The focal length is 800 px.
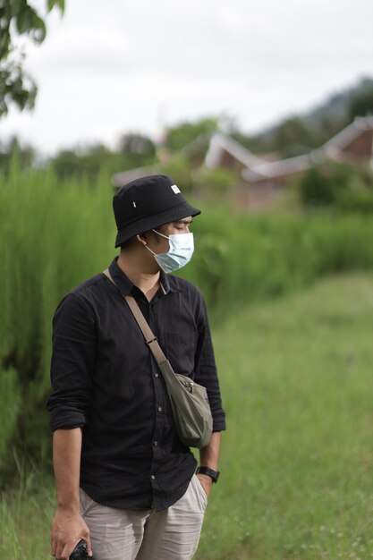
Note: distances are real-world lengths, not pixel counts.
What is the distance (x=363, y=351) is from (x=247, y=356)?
1.30 m

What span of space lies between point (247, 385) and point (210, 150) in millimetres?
48773

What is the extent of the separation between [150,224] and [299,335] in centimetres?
771

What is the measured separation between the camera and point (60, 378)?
87.0 inches

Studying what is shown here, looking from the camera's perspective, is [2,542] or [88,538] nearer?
[88,538]

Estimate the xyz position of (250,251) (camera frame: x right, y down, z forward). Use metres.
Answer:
(1.00, -0.44, 12.36)

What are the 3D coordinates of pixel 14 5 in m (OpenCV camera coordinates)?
(-0.66, -1.05, 3.05)

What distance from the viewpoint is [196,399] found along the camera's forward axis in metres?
2.37

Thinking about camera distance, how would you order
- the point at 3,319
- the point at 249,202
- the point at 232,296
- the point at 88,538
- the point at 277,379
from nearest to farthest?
1. the point at 88,538
2. the point at 3,319
3. the point at 277,379
4. the point at 232,296
5. the point at 249,202

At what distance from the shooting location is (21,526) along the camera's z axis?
153 inches

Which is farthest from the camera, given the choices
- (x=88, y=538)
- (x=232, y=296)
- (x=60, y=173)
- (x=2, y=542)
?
(x=232, y=296)

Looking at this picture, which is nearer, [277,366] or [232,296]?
[277,366]

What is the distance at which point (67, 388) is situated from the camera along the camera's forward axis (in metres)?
2.20

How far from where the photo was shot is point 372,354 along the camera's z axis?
8.42 m

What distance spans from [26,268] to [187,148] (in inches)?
1869

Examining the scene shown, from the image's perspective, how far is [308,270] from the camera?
15.2 m

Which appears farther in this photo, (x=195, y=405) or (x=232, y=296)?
(x=232, y=296)

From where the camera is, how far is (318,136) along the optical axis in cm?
7262

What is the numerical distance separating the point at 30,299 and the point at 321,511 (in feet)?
6.34

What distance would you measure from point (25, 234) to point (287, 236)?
1089 centimetres

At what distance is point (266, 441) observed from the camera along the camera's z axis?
536 cm

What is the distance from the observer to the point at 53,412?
2.21 metres

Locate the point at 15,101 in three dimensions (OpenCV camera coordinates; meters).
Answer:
(-0.77, -0.80, 3.59)
